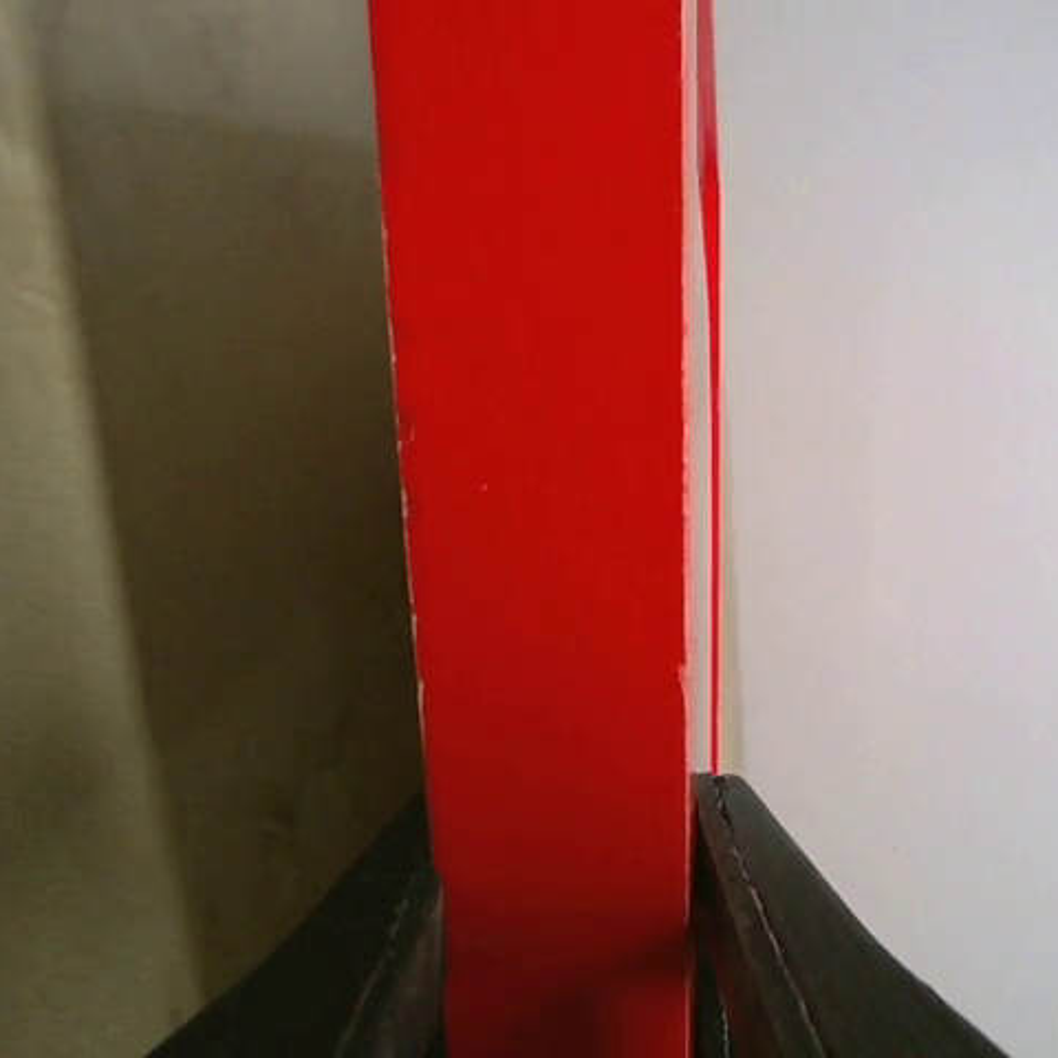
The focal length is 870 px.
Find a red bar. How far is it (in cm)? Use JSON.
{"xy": [565, 805], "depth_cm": 6.9}
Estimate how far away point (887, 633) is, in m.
0.610
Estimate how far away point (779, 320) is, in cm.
59.8
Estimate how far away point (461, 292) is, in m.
0.062
